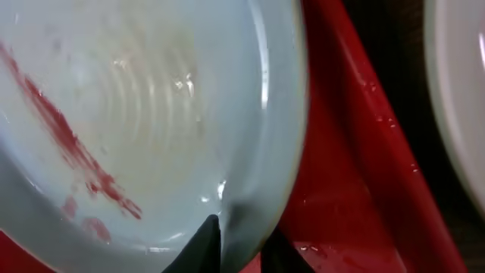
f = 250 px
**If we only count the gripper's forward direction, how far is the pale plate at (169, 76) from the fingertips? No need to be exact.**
About 1 in.

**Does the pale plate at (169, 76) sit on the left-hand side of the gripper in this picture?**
yes

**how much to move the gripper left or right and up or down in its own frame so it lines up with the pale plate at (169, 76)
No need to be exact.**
Left 1 in and up 2 in.

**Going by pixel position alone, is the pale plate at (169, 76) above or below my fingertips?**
Above.

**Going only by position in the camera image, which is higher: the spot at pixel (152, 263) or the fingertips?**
The fingertips.

